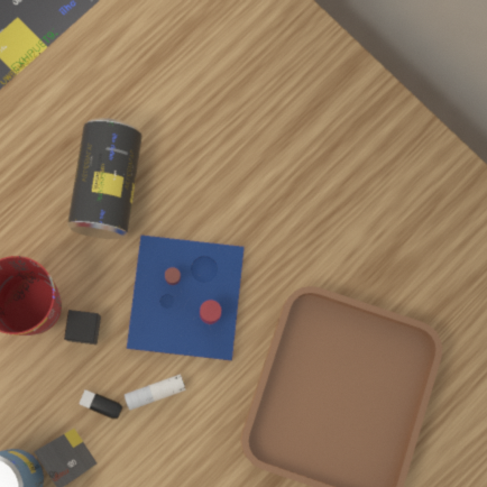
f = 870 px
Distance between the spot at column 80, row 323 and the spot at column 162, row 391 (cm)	11.5
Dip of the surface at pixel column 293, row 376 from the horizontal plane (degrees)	0
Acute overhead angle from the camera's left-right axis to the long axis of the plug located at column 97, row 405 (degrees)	22
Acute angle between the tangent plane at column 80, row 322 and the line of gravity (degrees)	90
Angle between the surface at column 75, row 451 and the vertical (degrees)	33
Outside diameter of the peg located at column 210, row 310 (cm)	2.3
